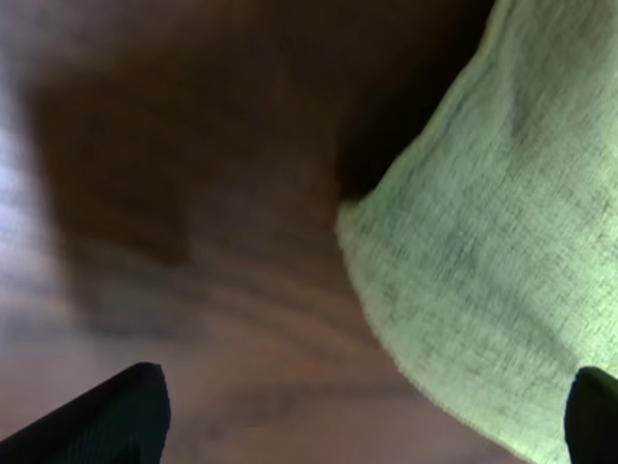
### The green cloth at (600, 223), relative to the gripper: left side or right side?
right

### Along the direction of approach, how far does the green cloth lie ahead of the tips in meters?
0.076

